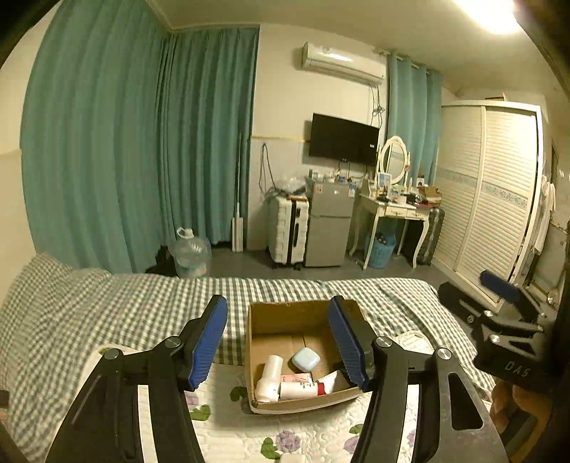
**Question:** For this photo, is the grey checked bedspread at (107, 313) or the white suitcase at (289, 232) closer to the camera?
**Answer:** It looks like the grey checked bedspread is nearer.

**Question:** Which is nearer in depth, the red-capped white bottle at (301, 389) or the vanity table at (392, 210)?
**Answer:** The closer one is the red-capped white bottle.

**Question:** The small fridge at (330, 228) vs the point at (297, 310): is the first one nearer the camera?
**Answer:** No

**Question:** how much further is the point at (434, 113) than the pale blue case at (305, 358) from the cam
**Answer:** The point at (434, 113) is 1.36 metres farther back.

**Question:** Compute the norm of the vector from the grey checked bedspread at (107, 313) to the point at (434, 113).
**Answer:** Best guess: 3.15 metres.

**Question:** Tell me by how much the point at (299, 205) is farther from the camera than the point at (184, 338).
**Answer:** by 1.64 metres

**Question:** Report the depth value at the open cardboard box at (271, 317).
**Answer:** Approximately 0.40 metres.

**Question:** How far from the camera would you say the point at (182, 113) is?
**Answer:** Close to 1.67 metres.

